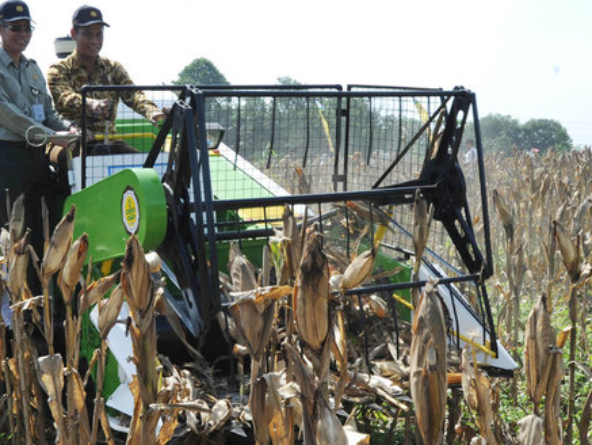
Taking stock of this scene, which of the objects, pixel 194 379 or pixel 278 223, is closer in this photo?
pixel 194 379

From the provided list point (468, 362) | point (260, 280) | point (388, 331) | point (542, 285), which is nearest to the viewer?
point (468, 362)

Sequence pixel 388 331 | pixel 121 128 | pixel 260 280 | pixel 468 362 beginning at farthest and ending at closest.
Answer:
pixel 121 128
pixel 388 331
pixel 260 280
pixel 468 362

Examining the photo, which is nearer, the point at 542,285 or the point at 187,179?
the point at 187,179

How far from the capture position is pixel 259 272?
3.21 m

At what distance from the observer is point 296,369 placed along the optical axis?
128 centimetres

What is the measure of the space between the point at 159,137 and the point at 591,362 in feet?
9.62

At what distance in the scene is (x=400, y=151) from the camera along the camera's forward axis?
3670mm

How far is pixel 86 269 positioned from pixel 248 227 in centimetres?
74

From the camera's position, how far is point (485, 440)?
1.36 meters

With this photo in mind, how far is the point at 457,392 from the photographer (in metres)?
2.96

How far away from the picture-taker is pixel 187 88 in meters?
2.77

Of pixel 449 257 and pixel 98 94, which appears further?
pixel 449 257

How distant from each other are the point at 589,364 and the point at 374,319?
1.92 meters

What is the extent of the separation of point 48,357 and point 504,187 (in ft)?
27.4

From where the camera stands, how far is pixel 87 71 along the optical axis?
4.56 metres

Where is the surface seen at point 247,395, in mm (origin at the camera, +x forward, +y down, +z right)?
(2752, 594, -168)

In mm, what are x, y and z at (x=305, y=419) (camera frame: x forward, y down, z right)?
(1259, 310, 15)

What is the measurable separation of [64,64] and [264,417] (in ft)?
11.6

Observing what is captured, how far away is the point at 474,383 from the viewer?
147 cm

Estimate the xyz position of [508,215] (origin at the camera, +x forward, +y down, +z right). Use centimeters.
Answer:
(354, -3, 94)

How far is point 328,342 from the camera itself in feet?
4.86

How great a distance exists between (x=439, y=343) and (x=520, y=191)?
748cm
